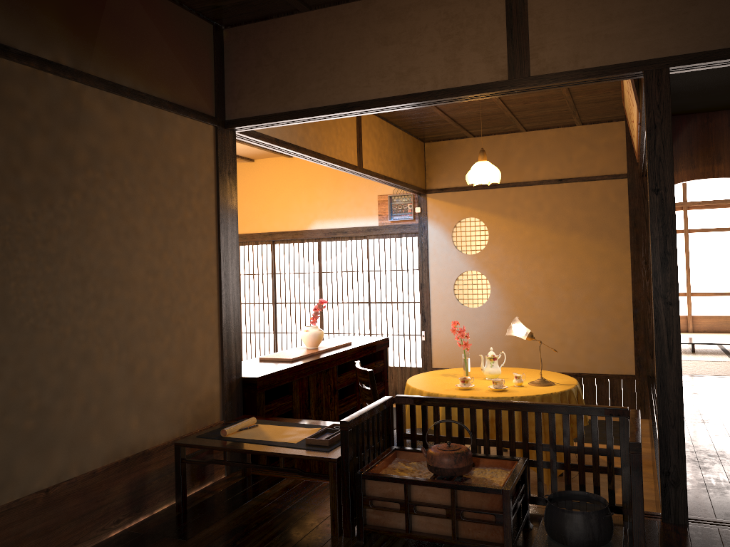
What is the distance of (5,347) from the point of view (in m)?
2.38

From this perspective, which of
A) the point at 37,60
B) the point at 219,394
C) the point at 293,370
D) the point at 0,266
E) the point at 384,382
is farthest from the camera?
the point at 384,382

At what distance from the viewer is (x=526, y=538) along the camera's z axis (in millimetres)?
2657

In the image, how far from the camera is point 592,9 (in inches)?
115

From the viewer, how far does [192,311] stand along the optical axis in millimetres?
3393

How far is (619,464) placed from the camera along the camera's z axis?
497 cm

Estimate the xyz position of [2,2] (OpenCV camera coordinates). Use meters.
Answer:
(-1.39, -0.97, 2.43)

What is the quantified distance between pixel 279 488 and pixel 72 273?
1.56 m

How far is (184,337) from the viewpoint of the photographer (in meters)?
3.33

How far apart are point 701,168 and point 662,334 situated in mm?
4113

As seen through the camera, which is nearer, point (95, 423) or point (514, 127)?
point (95, 423)

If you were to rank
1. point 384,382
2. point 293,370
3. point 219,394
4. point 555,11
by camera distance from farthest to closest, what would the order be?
1. point 384,382
2. point 293,370
3. point 219,394
4. point 555,11

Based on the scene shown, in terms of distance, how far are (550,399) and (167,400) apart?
2.59 m

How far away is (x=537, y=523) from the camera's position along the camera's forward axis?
2.81 meters

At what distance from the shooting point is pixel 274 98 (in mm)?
3586

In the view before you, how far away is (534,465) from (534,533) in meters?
0.35

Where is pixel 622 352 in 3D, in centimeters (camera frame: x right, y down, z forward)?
(263, 99, 645)

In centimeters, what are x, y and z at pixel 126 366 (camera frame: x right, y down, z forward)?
(-111, 52, 295)

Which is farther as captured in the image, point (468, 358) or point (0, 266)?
point (468, 358)

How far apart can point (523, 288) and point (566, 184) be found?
119 centimetres

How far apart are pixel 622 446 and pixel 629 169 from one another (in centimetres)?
431

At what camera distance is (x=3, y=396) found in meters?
2.37
